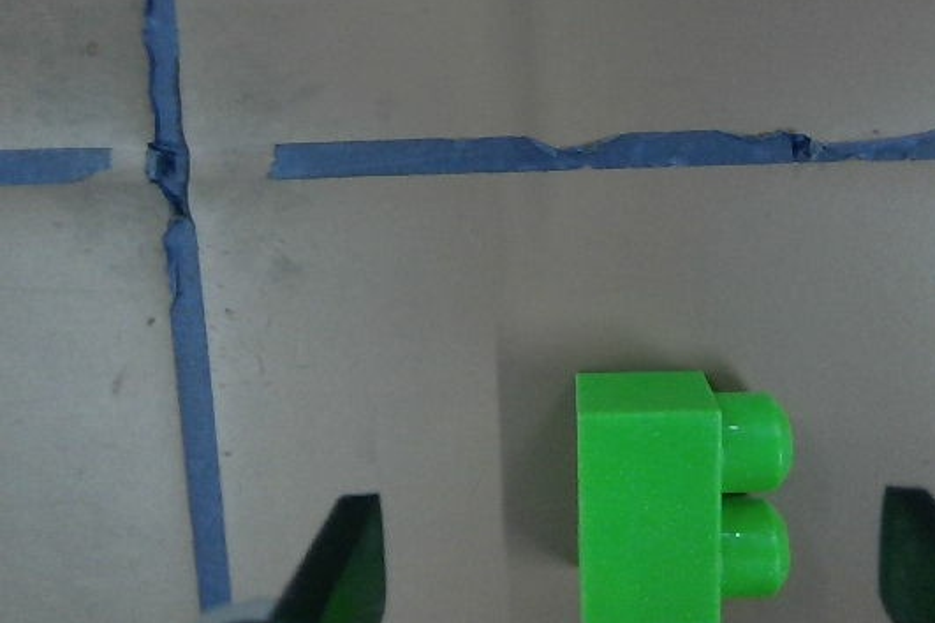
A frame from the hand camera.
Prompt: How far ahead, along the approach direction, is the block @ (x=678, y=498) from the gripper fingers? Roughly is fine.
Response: 2 inches forward.

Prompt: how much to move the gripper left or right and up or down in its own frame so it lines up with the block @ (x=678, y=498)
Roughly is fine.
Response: 1 inch right; 1 inch down.

